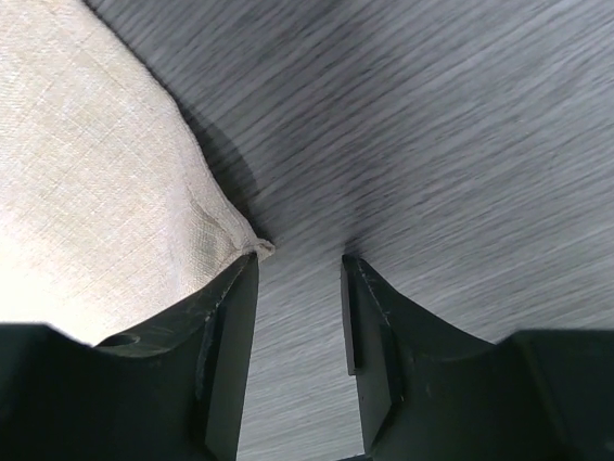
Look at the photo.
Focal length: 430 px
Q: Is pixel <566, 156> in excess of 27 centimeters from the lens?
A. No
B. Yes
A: A.
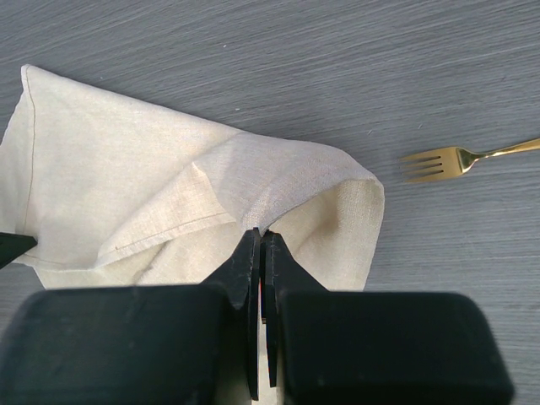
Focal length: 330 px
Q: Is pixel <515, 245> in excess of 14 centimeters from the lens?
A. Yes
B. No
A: A.
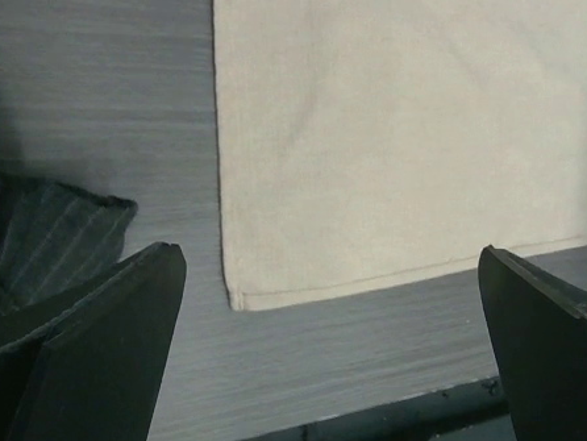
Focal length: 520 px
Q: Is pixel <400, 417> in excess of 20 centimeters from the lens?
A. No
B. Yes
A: B.
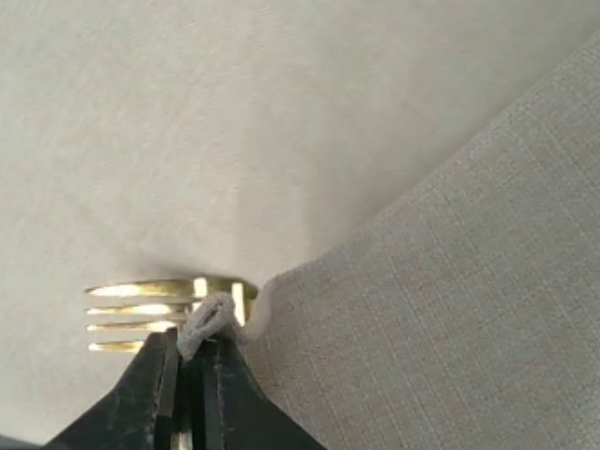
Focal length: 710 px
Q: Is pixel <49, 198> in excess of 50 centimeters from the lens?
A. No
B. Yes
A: A.
